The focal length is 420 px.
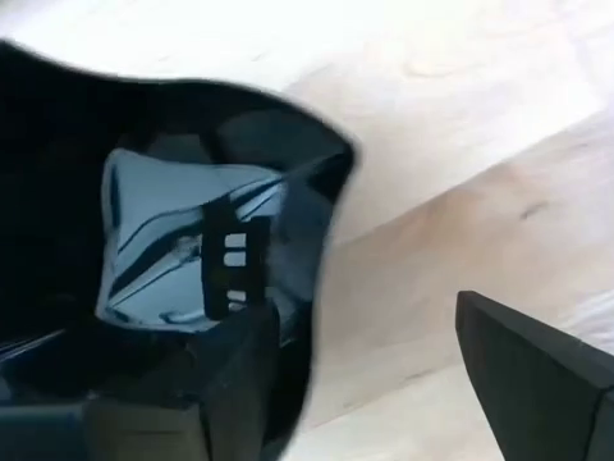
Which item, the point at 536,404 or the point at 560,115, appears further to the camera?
the point at 560,115

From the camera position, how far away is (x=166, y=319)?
0.389ft

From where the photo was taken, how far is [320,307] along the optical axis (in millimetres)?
126

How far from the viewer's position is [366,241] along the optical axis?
0.121 metres

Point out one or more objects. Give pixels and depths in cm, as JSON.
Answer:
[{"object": "glossy black mini plate", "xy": [145, 243], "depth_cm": 12.0}]

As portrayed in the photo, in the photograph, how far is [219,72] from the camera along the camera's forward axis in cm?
12.0

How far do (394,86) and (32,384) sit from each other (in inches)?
4.73

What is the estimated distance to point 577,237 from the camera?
0.112m

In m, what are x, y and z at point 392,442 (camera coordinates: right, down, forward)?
(0.027, 0.068, 0.130)

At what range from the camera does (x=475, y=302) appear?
9.5cm

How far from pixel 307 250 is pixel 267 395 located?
4.1cm

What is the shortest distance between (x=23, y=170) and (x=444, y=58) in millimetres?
117

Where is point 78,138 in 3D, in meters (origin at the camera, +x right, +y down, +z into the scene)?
(-0.063, -0.025, 0.118)

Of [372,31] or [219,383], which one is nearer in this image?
[219,383]

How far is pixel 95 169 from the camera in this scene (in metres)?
0.120

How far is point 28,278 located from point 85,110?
4.8cm

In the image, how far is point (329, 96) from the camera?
0.382 feet
